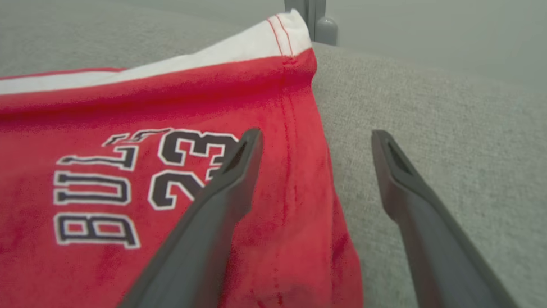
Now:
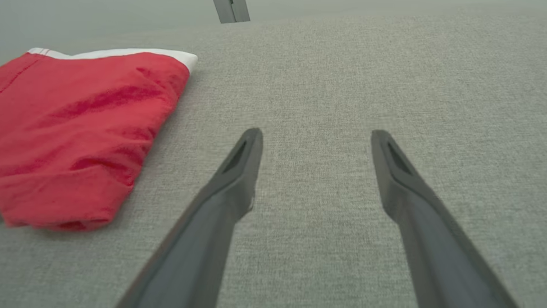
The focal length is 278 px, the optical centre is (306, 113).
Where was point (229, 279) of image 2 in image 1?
out of view
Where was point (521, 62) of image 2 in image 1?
out of view
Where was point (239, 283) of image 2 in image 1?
out of view
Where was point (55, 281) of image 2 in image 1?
out of view
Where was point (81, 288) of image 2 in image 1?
out of view
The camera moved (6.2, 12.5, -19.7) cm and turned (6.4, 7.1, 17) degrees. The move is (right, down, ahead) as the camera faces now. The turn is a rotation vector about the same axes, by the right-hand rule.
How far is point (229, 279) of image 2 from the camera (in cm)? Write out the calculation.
Match in image 1: out of view, so can't triangulate
Depth ≈ 13.9 cm
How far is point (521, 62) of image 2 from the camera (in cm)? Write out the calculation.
Match in image 1: out of view, so can't triangulate
Depth ≈ 25.2 cm
